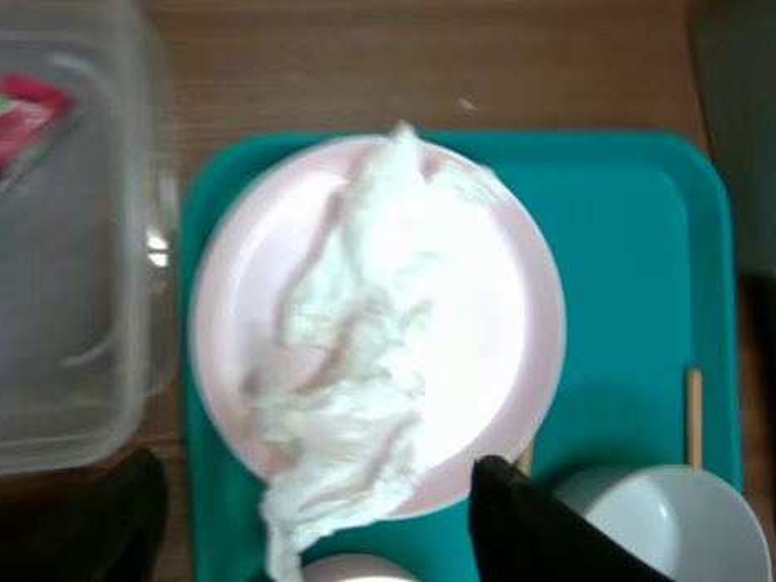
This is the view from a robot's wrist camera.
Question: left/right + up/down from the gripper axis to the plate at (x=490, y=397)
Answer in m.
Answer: The gripper should go 0.091 metres right and 0.107 metres down.

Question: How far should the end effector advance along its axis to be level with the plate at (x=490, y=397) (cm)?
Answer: Still 16.0 centimetres.

